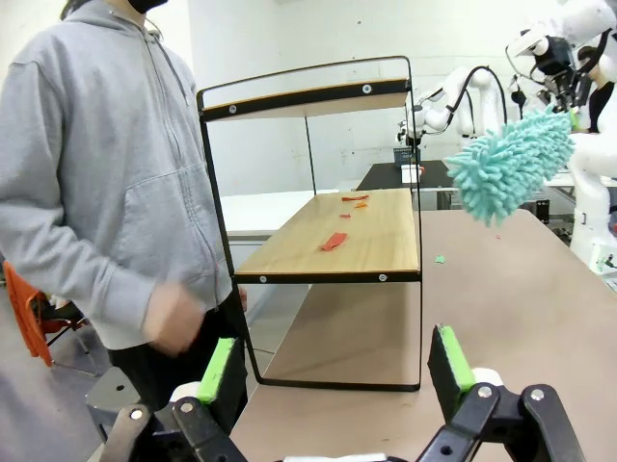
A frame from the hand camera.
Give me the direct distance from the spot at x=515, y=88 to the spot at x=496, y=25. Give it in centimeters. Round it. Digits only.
146

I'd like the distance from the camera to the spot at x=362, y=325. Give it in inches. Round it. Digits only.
21

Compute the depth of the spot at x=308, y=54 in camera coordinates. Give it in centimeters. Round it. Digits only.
325

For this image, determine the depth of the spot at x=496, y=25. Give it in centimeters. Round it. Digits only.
272

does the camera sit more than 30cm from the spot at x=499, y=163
Yes

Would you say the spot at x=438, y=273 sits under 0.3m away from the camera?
No

